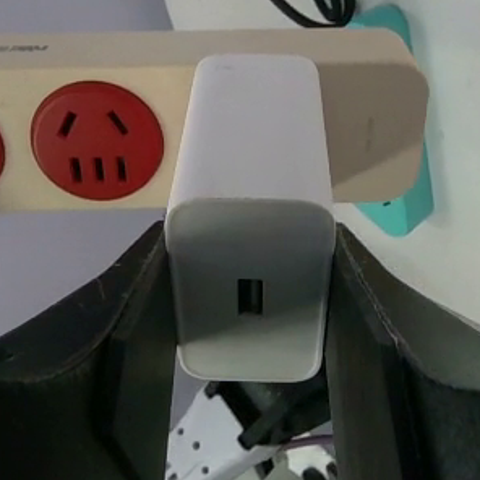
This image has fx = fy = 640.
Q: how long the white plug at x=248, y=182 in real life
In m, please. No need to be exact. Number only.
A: 0.08
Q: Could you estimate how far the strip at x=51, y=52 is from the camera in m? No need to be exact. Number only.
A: 0.17
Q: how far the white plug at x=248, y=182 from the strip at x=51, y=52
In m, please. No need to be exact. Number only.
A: 0.08
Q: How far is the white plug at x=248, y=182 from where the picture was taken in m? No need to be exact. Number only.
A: 0.12
